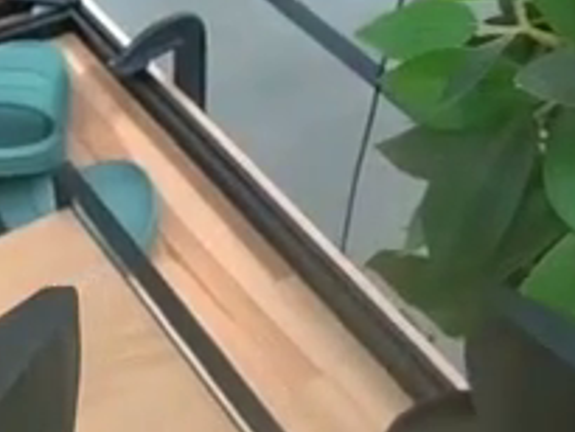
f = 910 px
The z-distance from the camera to the surface at (343, 394) is 63 cm.
Measured from the camera, the farther of the surface at (51, 357) and the surface at (279, 161) is the surface at (279, 161).
The range from the camera to the surface at (293, 127) is 229 cm.
Of the surface at (248, 217) and the surface at (427, 133), the lower depth value goes to the surface at (427, 133).
